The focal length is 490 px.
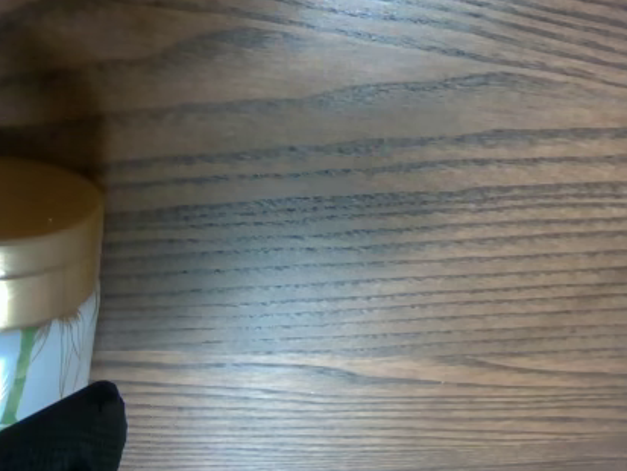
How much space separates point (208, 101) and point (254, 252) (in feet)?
0.18

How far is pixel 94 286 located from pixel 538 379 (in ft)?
0.63

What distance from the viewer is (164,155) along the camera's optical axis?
159 mm

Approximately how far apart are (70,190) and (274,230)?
0.203 ft

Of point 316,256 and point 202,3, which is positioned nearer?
point 202,3

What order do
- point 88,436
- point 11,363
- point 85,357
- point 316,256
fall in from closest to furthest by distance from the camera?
point 88,436
point 11,363
point 85,357
point 316,256

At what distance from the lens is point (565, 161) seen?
0.558 ft

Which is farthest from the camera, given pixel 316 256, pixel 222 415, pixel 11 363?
pixel 222 415

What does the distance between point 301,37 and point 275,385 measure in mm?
136

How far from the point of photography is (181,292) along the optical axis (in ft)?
0.60

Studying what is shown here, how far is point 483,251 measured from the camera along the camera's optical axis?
0.608 ft

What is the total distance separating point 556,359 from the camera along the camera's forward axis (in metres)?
0.22

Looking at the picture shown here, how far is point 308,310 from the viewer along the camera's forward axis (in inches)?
7.54

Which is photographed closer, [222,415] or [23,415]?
[23,415]

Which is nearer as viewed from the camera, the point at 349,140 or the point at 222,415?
the point at 349,140

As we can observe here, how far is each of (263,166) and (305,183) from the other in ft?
0.05

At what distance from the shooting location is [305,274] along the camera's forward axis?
18.4cm

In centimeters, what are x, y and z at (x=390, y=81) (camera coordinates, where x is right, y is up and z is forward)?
(2.4, 4.8, 15.3)

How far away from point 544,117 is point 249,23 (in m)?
0.10

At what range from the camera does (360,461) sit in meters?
0.24

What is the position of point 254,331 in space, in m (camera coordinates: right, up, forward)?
(-0.022, -0.037, 0.194)

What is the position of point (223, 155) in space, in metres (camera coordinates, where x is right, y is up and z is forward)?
(-0.028, 0.025, 0.161)

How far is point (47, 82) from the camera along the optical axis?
147 millimetres
